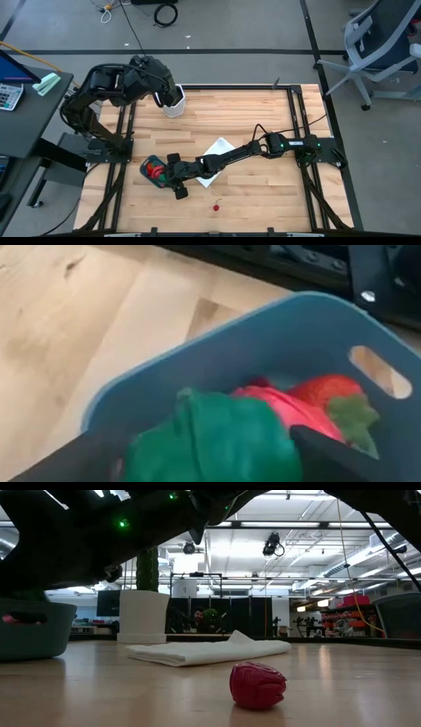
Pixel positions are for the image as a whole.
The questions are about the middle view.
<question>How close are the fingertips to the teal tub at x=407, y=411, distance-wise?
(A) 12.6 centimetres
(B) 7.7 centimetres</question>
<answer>A</answer>
